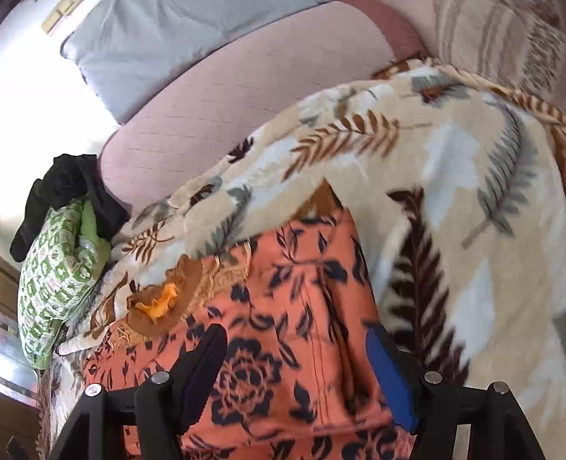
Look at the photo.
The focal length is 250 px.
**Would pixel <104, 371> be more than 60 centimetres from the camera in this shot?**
Nope

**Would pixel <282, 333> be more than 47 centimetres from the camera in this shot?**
Nope

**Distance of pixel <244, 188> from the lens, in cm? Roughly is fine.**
Close to 36 centimetres.

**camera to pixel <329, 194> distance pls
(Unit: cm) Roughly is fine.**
28 centimetres from the camera.

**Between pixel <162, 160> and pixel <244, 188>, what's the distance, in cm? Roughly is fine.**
Close to 21 centimetres.

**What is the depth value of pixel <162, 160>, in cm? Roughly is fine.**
43 centimetres.

